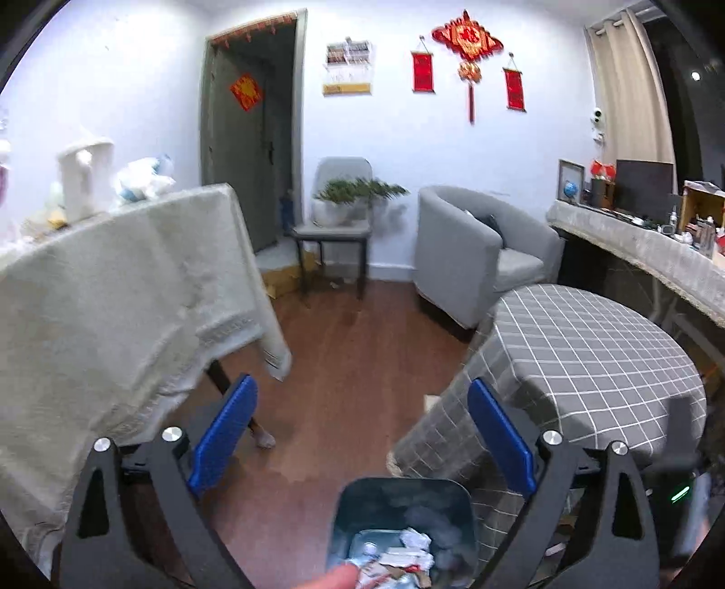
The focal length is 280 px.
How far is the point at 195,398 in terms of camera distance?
884 millimetres

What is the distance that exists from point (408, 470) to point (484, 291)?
2.681ft

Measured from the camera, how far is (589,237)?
1.141 meters

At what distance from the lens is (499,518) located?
0.268 meters

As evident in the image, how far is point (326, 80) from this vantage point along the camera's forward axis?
1.405 m

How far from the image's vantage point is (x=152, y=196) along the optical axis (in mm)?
410

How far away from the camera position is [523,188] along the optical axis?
1.532m

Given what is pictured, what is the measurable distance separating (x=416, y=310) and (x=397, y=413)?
2.491 feet

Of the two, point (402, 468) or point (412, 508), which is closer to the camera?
point (412, 508)

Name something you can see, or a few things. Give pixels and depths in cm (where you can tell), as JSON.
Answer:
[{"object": "grey checked cloth", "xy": [589, 363], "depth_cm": 29.4}, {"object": "wooden floor", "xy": [345, 363], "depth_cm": 113.2}, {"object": "cream cloth", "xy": [113, 295]}]

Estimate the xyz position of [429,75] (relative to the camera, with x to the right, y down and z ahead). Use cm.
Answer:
(44.4, -143.3, 130.4)

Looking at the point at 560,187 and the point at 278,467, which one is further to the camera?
the point at 560,187

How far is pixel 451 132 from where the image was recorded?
1.464 meters

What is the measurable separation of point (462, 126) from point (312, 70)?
1065 millimetres

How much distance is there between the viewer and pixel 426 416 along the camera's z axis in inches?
19.07

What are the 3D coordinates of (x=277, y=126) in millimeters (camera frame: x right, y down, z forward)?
(-845, -1766, 2345)

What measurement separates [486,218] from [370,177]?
750 millimetres

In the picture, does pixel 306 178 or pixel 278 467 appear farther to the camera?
pixel 306 178
